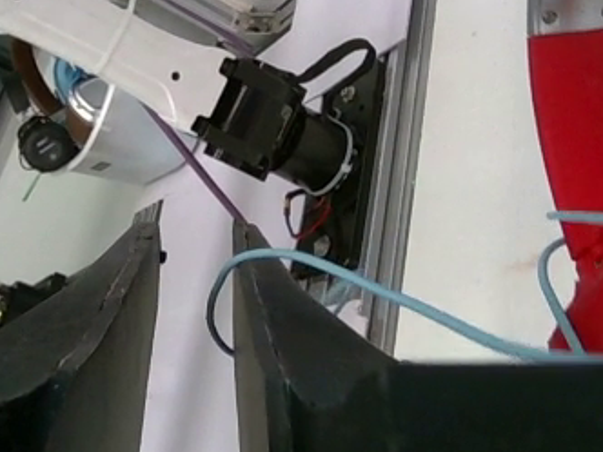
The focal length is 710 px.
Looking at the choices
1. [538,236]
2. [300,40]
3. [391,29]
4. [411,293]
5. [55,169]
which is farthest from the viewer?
[55,169]

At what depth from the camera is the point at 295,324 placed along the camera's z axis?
94 millimetres

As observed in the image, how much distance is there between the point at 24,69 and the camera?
0.942 meters

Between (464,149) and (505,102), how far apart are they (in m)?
0.042

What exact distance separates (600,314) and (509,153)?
0.316 meters

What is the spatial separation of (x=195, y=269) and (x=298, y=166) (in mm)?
281

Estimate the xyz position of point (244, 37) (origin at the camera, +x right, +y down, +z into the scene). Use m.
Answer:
(-0.075, -0.247, 0.911)

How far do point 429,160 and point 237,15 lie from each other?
478 mm

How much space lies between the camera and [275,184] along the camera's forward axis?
722 millimetres

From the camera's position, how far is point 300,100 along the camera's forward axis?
21.97 inches

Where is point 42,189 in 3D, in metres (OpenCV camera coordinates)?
(-0.868, -0.120, 2.311)

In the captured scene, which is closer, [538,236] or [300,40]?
[538,236]

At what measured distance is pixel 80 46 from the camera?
1.517 feet

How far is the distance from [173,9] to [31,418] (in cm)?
89.0

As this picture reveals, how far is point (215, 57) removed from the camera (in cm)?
51.2

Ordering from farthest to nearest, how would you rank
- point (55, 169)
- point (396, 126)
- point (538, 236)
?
1. point (55, 169)
2. point (396, 126)
3. point (538, 236)

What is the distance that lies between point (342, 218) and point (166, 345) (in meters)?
0.320

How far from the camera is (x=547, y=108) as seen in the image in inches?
7.95

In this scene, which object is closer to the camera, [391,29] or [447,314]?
[447,314]

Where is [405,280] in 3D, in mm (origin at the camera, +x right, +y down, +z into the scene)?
(69, 36, 498)

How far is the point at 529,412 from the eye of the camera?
1.42 inches

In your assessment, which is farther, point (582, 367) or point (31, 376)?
point (31, 376)

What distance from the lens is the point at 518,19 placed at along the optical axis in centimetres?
49.9
